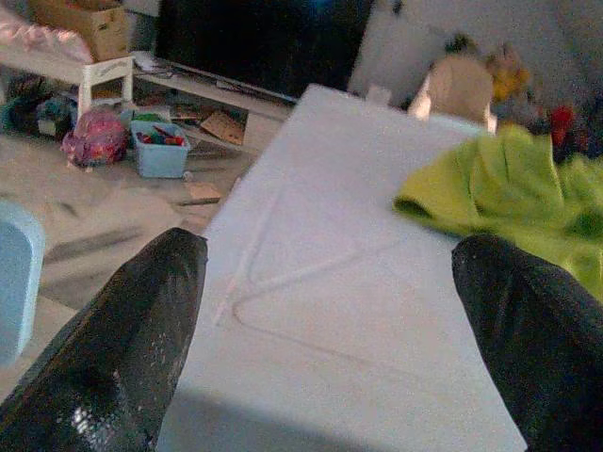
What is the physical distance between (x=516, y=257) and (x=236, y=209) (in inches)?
6.89

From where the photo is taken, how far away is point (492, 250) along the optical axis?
8.6cm

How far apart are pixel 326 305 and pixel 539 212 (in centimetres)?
19.4

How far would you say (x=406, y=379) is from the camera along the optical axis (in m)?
0.15

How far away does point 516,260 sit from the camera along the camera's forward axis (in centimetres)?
7.9

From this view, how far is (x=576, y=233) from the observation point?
0.27 m

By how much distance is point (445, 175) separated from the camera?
1.098 ft

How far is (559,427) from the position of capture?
6.6 cm

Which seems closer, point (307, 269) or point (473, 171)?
point (307, 269)

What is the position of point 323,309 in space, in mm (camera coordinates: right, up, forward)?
(10, -41, 178)

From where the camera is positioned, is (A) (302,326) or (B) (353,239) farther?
(B) (353,239)

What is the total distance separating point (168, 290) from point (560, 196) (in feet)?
0.97

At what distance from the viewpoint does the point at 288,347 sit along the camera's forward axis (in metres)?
0.15

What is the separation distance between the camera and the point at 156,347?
6.8 cm

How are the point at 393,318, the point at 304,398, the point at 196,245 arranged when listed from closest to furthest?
the point at 196,245, the point at 304,398, the point at 393,318

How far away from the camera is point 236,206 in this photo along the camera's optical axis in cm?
23.5

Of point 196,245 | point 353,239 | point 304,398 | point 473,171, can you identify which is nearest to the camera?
point 196,245

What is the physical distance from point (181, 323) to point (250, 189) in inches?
7.32

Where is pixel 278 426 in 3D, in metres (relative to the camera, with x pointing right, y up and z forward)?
(-0.008, -0.067, 0.126)

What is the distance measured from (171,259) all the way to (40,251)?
354 millimetres

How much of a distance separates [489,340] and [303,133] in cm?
36.6

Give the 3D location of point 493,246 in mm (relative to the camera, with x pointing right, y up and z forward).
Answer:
(44, -6, 88)

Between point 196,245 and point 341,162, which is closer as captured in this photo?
point 196,245
